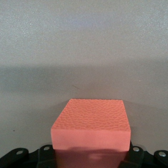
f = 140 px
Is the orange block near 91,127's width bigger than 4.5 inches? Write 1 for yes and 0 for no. 0
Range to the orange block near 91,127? 4.1 inches
